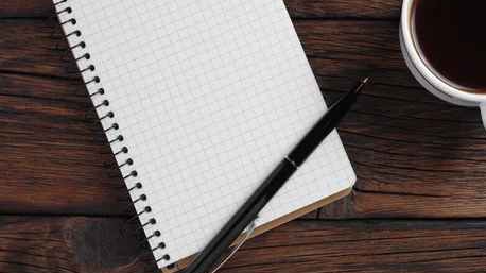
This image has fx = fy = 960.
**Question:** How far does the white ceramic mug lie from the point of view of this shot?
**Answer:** ~44.5 cm.

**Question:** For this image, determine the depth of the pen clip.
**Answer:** ~48.8 cm.

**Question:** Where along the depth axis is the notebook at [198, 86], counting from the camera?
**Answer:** ~48.5 cm.

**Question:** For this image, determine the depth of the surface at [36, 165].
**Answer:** ~49.6 cm.

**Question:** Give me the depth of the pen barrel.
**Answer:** ~47.5 cm.

